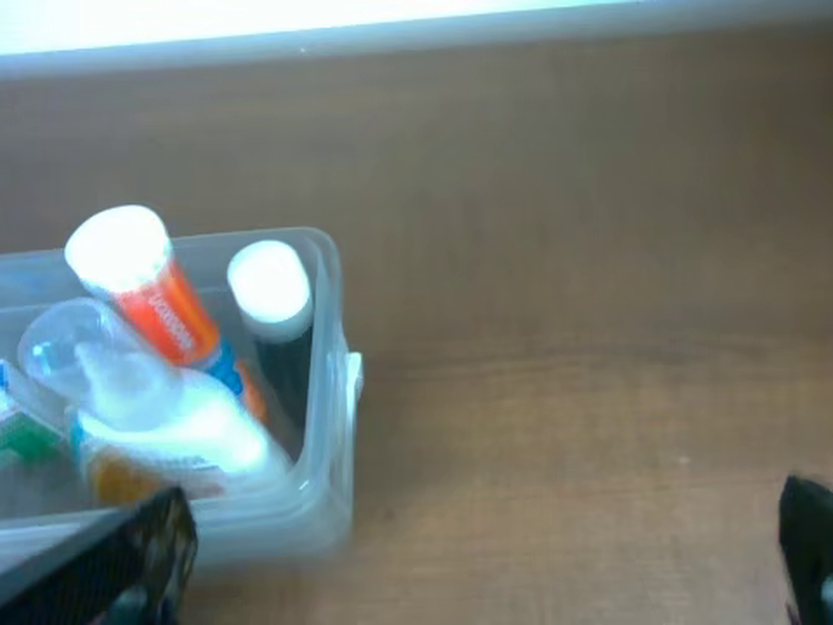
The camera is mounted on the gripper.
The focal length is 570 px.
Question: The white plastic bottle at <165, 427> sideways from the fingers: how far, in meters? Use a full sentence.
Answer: Measured left/right from the fingertips, the white plastic bottle at <165, 427> sits 0.110 m to the left.

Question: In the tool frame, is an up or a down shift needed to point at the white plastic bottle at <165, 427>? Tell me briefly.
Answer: Move the gripper down.

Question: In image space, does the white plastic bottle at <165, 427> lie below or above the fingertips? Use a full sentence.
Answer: In the camera image, the white plastic bottle at <165, 427> is above the fingertips.

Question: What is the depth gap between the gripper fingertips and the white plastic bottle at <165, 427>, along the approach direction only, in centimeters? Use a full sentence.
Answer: For the fingertips to be even with the white plastic bottle at <165, 427>, the arm must advance 9.7 cm.

